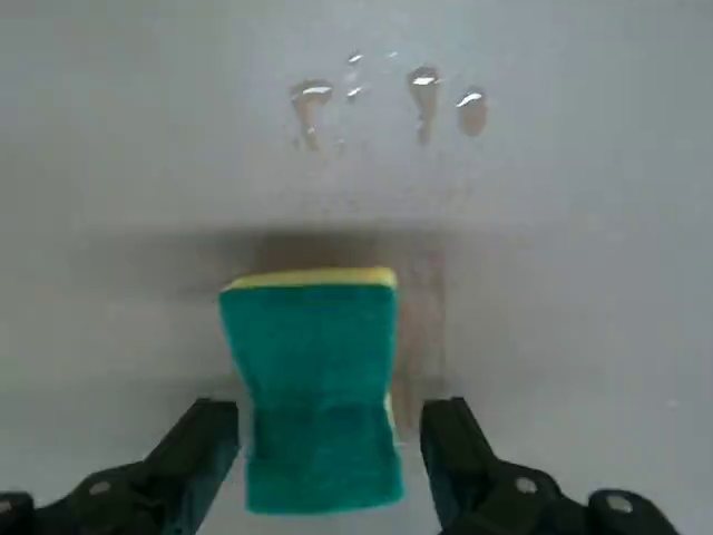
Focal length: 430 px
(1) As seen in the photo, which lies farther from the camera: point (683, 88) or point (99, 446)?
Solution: point (99, 446)
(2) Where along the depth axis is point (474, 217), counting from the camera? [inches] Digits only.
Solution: 7.2
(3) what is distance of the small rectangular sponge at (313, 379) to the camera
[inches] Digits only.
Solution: 6.6
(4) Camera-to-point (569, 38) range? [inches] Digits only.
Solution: 6.5
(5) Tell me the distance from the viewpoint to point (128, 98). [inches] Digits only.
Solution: 6.7
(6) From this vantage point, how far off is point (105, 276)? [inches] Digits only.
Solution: 7.5
